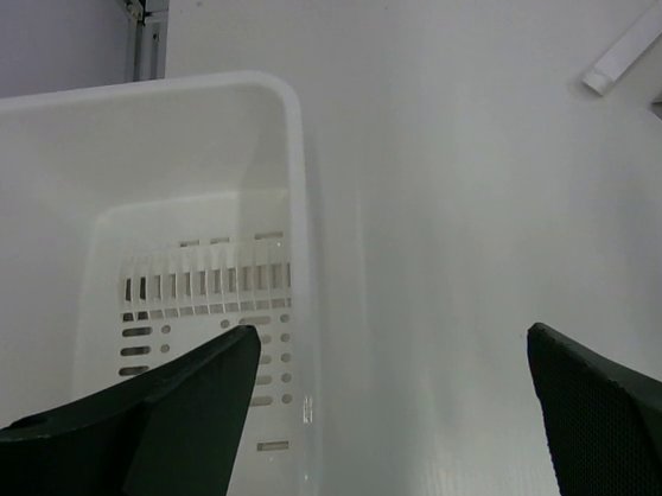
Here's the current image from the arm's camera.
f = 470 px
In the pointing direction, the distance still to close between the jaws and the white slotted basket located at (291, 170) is 17.3cm.
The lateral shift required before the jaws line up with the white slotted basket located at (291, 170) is 6.6cm left.
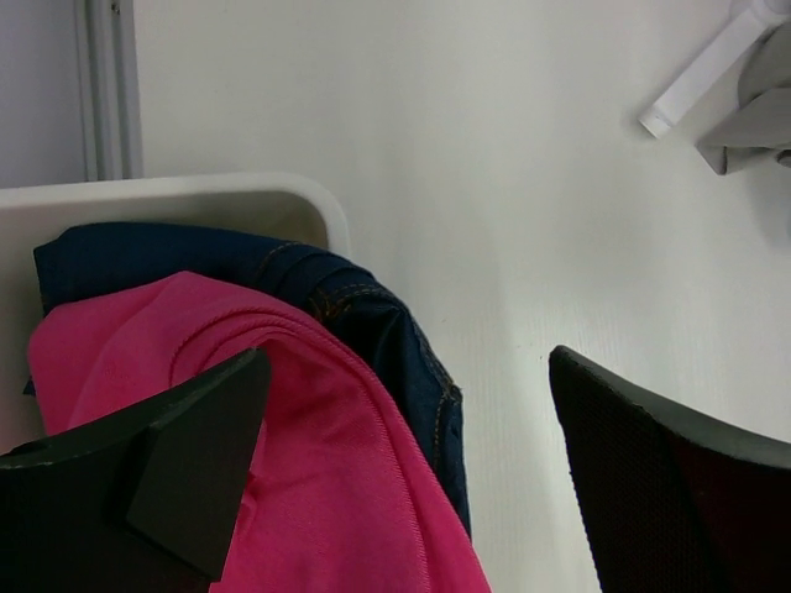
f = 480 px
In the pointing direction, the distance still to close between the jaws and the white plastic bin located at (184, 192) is 14.8cm.
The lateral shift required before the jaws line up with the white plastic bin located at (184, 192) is 13.1cm left.
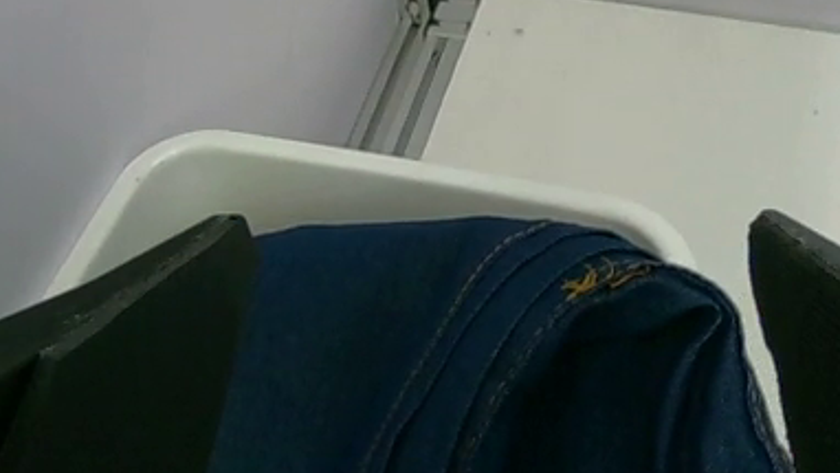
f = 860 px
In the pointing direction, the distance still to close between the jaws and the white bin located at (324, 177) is 16.8cm.
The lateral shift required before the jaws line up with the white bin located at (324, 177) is 8.2cm left.
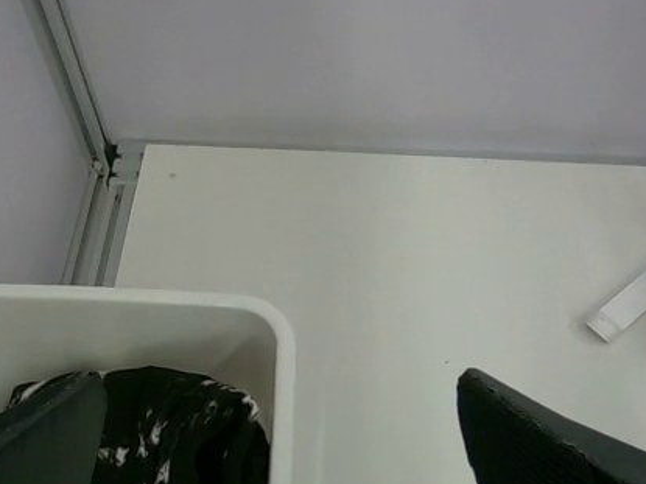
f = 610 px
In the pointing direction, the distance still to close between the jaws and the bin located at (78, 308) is 20.1cm.
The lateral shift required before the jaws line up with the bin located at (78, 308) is 14.3cm left.
